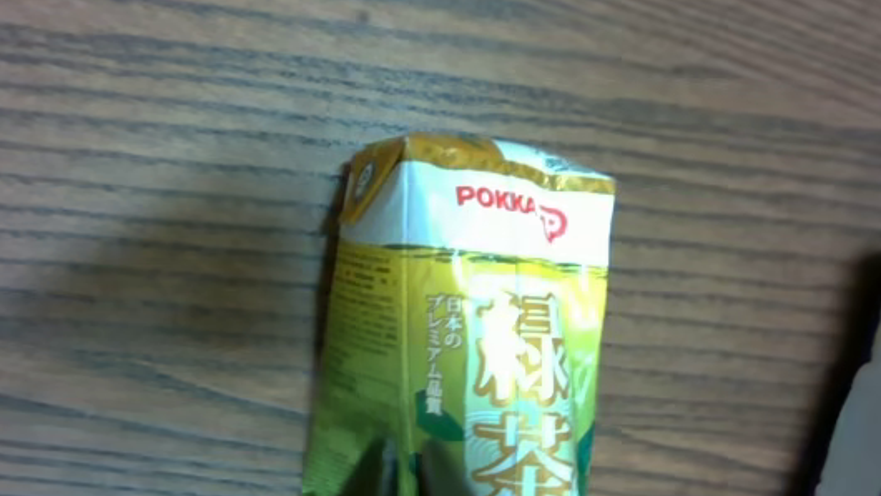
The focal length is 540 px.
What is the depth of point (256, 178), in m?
0.141
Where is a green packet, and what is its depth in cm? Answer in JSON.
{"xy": [466, 305], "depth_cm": 10.5}
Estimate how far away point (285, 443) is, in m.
0.144
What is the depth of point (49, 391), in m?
0.131
